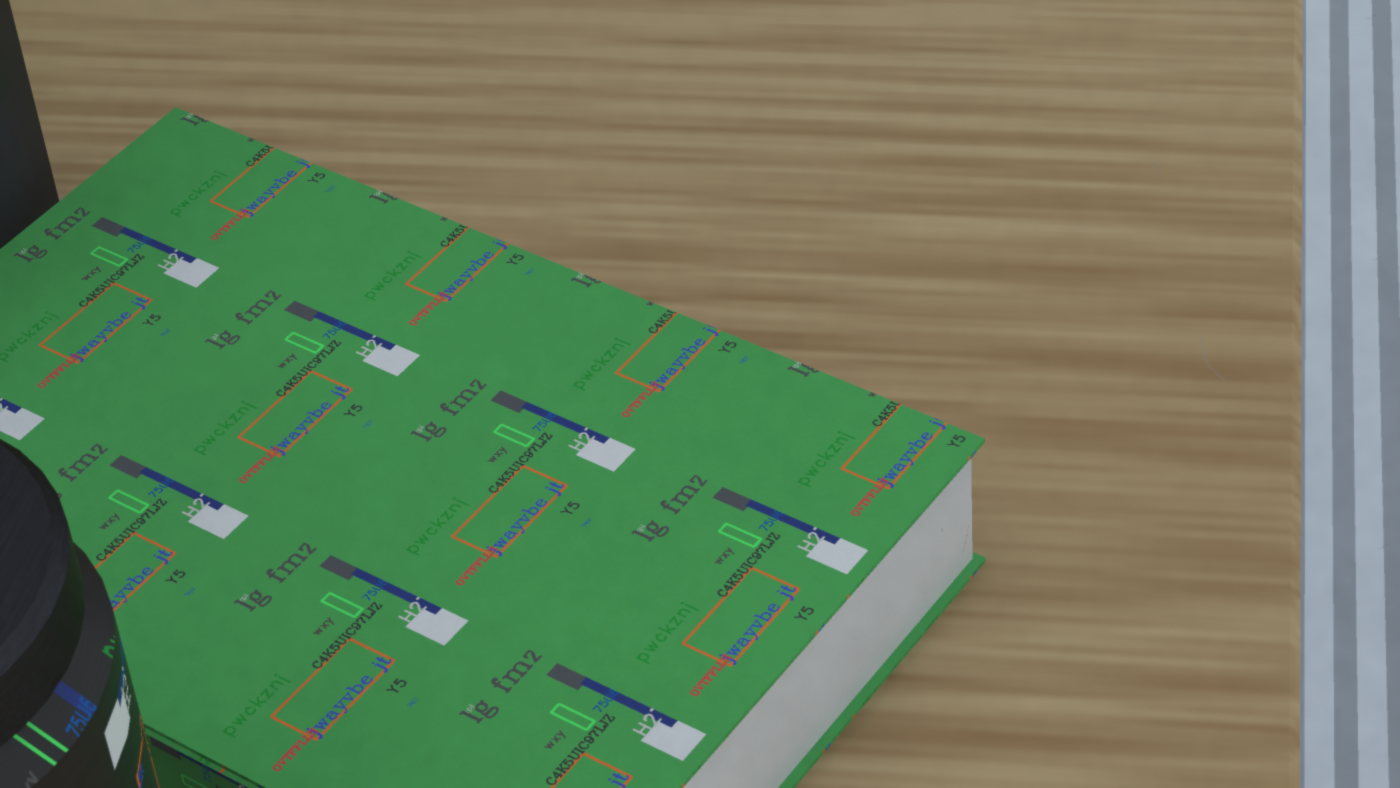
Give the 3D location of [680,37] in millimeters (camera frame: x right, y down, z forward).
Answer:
(-4, -80, 753)

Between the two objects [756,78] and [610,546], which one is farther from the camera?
[756,78]

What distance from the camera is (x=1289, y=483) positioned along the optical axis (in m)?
0.636

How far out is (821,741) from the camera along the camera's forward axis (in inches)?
23.36

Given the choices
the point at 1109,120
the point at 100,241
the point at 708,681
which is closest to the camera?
the point at 708,681

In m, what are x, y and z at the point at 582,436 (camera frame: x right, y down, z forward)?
(-0.022, 0.008, 0.611)

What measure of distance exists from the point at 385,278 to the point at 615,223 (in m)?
0.074

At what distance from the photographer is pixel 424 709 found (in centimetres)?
56.4

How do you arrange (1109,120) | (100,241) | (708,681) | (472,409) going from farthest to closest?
1. (1109,120)
2. (100,241)
3. (472,409)
4. (708,681)

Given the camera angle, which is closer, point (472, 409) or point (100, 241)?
point (472, 409)

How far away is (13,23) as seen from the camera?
66.7cm

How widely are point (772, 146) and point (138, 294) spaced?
0.149 m

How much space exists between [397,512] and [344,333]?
51mm

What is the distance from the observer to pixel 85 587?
1.528 ft

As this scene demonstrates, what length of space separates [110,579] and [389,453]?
2.20 inches

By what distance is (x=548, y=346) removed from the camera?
629 mm

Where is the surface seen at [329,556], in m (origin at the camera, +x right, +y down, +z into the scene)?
(-0.066, 0.029, 0.592)

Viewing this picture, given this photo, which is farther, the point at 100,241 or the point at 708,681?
the point at 100,241

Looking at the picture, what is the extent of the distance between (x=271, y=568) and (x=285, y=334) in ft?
0.206

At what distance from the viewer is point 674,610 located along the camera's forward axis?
1.892 feet

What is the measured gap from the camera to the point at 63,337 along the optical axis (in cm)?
64.0

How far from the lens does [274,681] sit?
57.0 cm

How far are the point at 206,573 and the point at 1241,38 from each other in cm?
27.8
